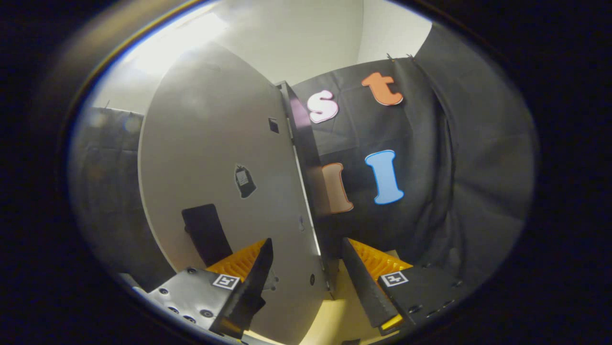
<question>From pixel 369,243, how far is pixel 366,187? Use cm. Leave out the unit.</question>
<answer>35.3</answer>
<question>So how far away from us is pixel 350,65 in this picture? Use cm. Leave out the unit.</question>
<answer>68.4</answer>
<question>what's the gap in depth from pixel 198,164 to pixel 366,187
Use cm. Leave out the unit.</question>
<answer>58.2</answer>
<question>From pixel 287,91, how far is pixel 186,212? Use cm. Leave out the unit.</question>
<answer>50.8</answer>
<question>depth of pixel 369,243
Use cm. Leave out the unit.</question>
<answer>73.9</answer>
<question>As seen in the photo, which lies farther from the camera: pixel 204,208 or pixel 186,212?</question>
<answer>pixel 204,208</answer>
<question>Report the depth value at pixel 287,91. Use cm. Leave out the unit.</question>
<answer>45.5</answer>
